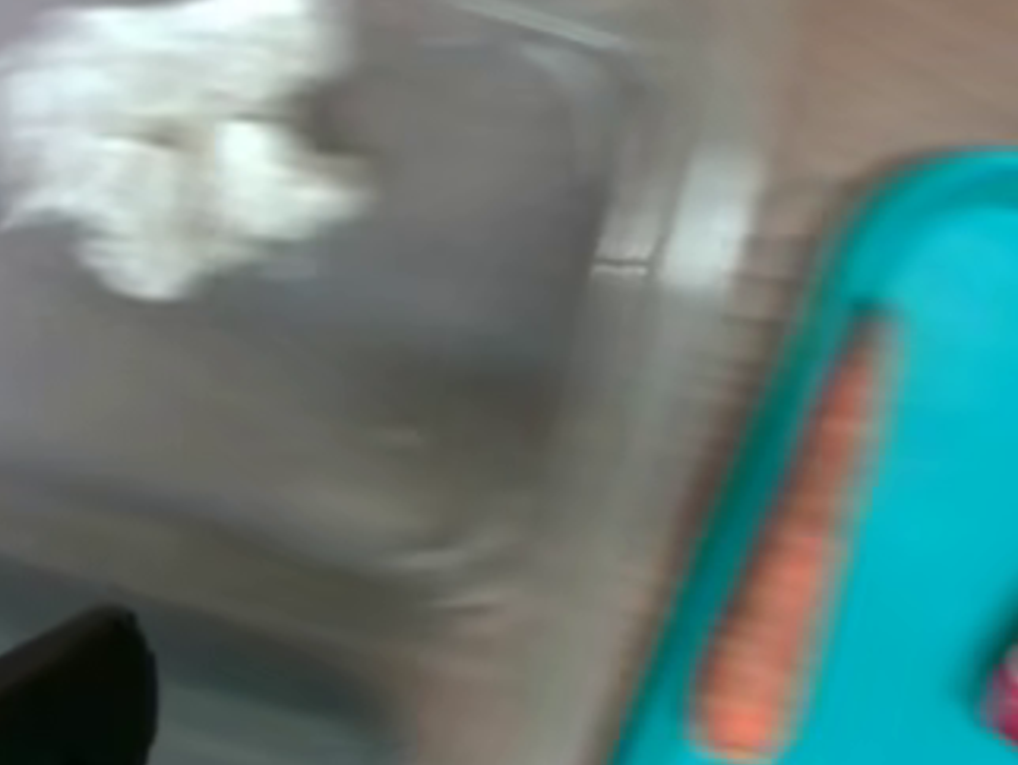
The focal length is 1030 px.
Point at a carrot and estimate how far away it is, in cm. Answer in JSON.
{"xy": [763, 649], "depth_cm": 27.0}
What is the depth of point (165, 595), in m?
0.286
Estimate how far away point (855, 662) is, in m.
0.290
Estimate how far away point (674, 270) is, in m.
0.282
